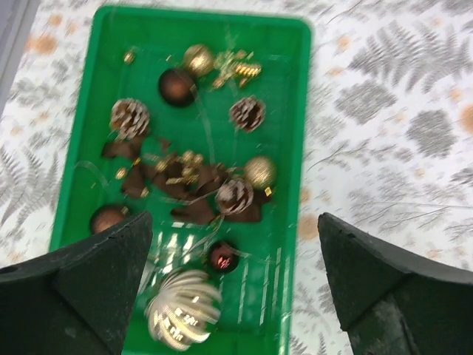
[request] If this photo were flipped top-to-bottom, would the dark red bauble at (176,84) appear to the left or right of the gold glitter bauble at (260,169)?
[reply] left
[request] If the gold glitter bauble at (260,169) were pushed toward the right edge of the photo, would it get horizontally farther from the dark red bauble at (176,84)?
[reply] yes
